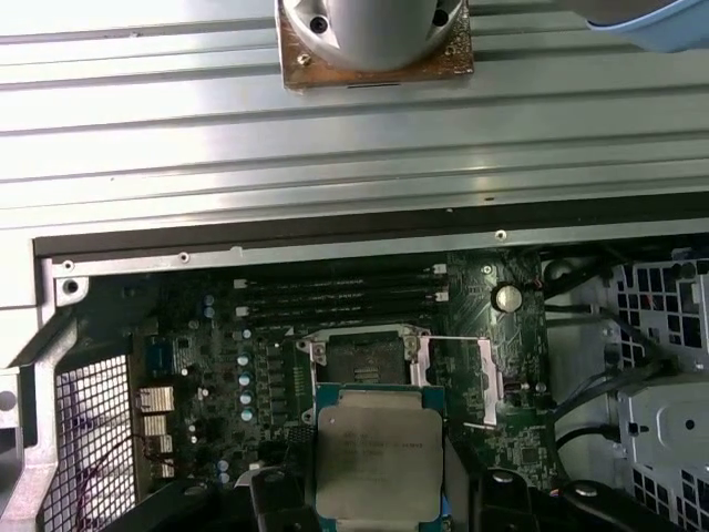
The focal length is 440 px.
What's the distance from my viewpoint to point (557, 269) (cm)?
35.7 cm.
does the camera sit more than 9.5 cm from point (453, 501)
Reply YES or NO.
YES.
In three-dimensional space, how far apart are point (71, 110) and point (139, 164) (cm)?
7.3 cm.
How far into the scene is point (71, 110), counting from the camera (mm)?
360 mm.
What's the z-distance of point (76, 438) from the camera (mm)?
232 mm.
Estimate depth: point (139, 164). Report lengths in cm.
36.0 cm.
